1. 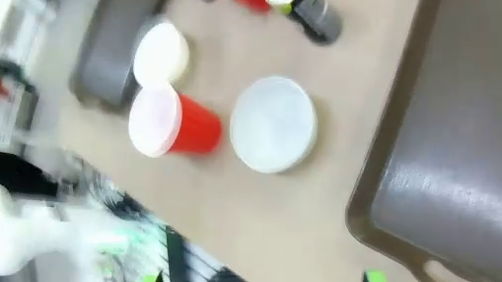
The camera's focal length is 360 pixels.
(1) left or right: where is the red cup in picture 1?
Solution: left
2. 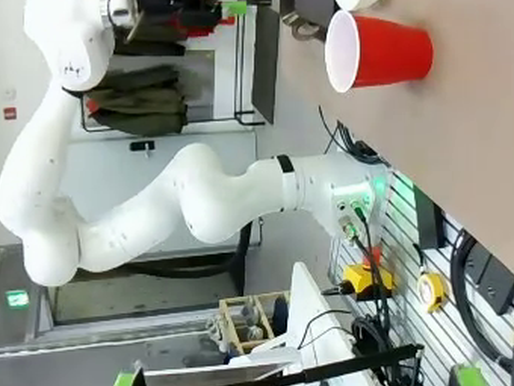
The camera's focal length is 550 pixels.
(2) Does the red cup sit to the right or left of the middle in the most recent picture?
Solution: right
